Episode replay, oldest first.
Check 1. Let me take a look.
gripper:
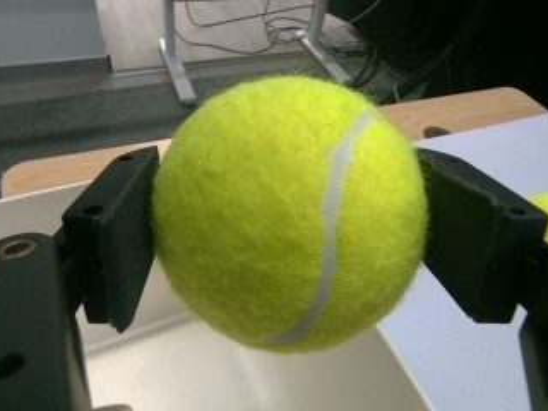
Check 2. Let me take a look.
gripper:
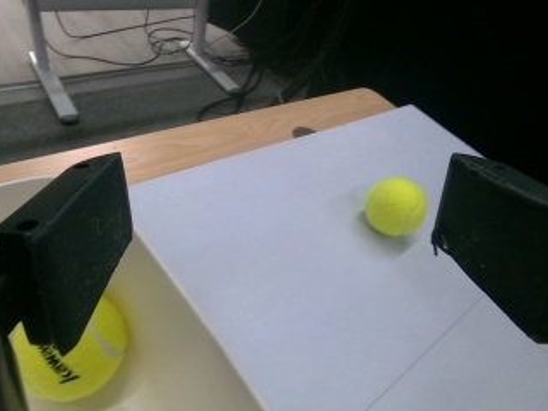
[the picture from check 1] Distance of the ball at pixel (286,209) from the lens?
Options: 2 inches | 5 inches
2 inches
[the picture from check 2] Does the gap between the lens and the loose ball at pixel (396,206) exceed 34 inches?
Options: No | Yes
No
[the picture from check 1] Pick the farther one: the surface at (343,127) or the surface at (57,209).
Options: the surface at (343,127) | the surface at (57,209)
the surface at (57,209)
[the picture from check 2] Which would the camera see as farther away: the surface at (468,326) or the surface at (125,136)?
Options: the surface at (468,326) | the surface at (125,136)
the surface at (125,136)
